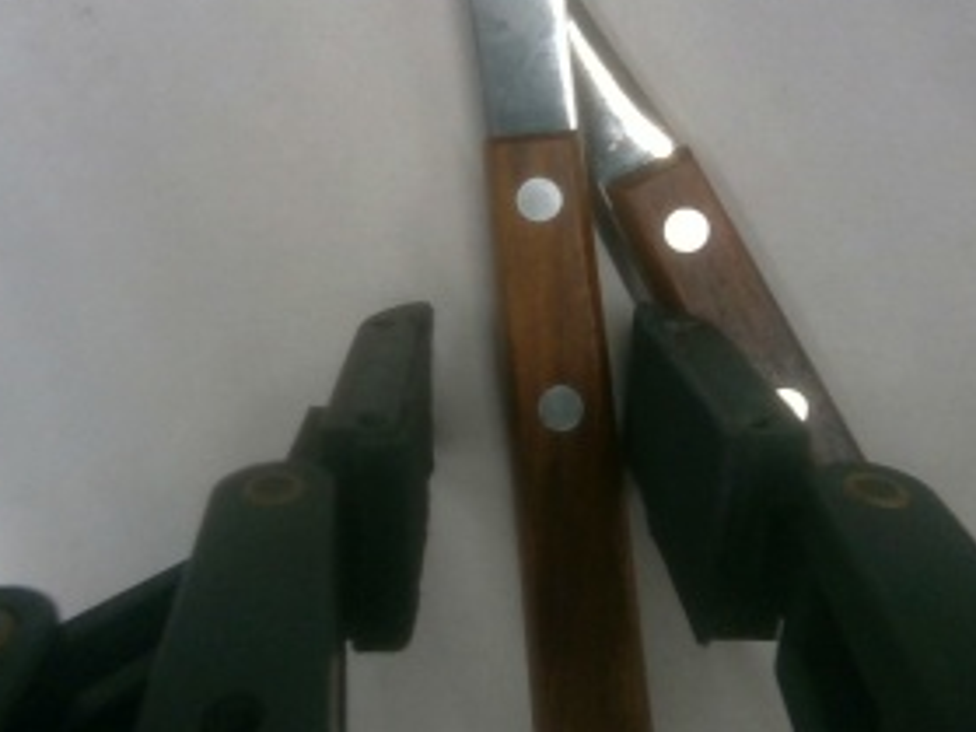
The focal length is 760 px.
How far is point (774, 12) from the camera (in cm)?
11.0
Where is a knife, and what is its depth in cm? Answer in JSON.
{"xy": [680, 250], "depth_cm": 9.8}
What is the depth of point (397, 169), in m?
0.114
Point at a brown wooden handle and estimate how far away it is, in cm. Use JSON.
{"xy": [585, 660], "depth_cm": 8.8}
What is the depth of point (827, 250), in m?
0.109
